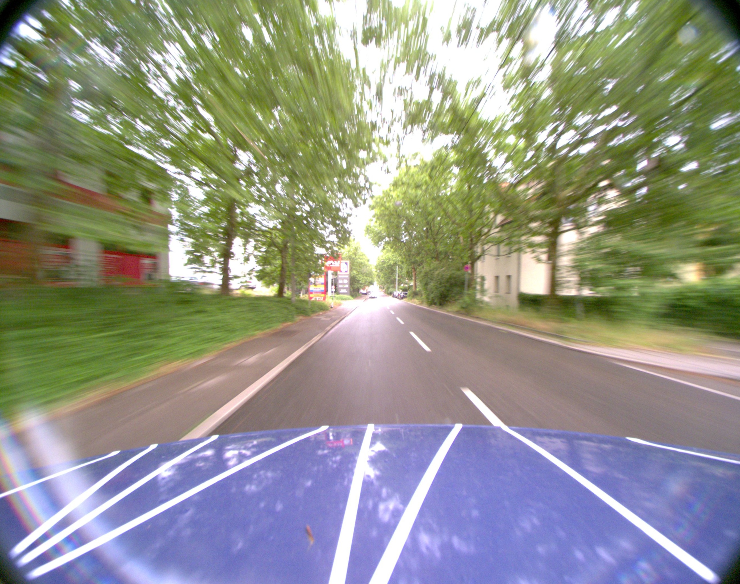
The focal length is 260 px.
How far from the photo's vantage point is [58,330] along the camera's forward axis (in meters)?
4.08

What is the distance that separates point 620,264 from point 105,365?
10785mm

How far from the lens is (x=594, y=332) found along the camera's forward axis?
284 inches

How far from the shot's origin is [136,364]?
4590mm

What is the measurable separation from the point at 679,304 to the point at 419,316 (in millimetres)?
11598

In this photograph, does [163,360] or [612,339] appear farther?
[612,339]

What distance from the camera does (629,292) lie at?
6094mm

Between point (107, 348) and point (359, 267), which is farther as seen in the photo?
point (359, 267)

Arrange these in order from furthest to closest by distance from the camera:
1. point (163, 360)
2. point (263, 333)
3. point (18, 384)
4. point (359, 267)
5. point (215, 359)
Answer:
point (359, 267)
point (263, 333)
point (215, 359)
point (163, 360)
point (18, 384)

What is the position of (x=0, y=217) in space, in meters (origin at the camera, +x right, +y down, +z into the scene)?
(-13.21, -2.77, 9.26)

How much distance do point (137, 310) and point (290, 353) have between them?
3.44 meters

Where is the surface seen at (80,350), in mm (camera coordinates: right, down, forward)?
(-4264, 806, 3806)

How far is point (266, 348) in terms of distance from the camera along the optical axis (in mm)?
7534

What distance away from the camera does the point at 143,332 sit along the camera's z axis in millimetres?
5009

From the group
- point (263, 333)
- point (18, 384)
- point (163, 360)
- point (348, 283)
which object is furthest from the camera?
point (348, 283)

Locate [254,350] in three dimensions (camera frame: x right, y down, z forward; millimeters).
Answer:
(-3207, 1520, 7148)

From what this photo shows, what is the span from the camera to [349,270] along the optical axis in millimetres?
50261

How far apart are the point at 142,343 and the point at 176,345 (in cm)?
73

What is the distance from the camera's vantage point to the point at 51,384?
3.49m

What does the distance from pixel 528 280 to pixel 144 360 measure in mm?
22962

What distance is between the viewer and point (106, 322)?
4.73 metres

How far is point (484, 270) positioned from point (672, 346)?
71.8 feet

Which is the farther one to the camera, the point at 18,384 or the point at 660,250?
the point at 660,250
